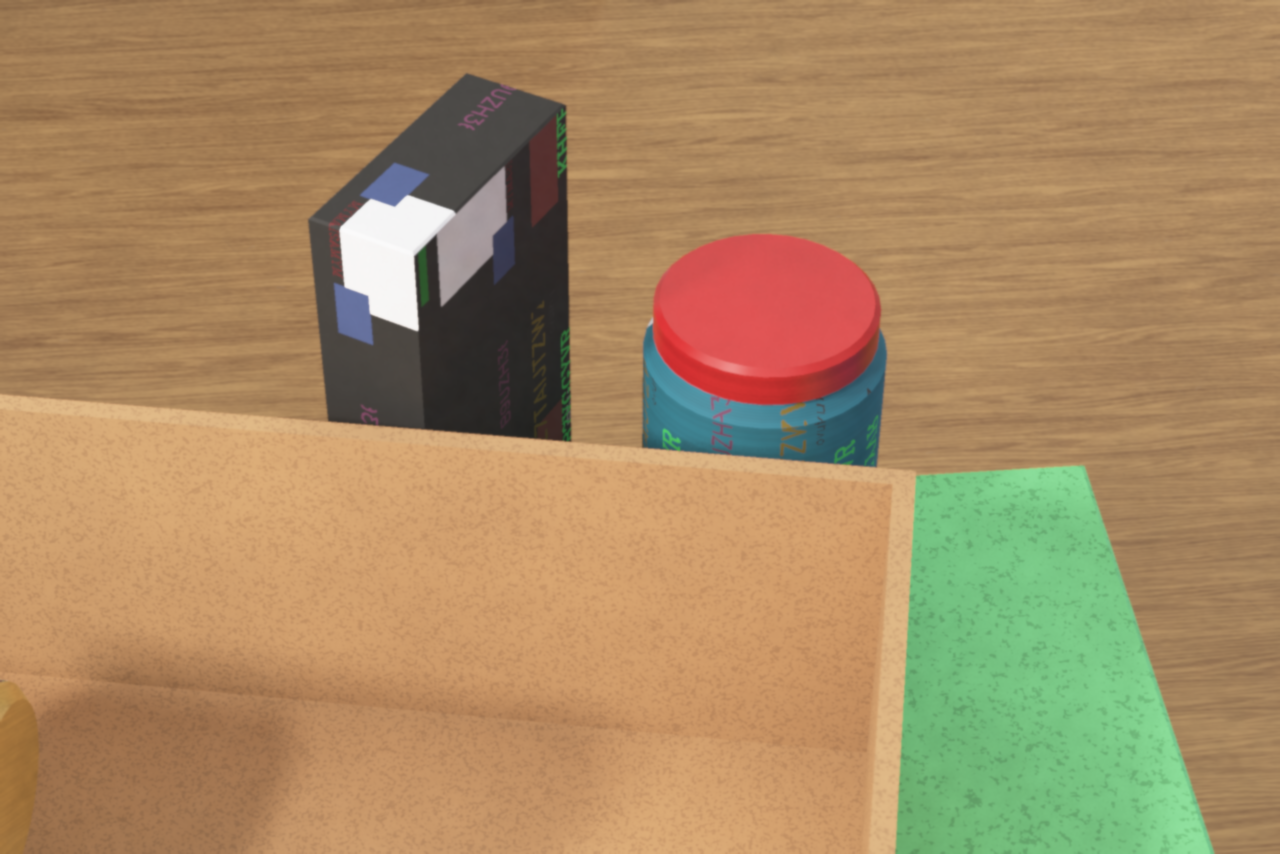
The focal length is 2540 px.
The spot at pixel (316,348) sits 76.3 inches from the camera.
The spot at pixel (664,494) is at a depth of 29.6 inches.
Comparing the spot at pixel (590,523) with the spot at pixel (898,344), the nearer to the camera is the spot at pixel (590,523).
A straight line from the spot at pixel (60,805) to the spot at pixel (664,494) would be 8.6 inches long.
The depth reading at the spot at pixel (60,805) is 31.4 inches.
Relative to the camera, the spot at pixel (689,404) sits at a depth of 31.1 inches.
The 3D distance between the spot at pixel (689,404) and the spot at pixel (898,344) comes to 46.1 inches.
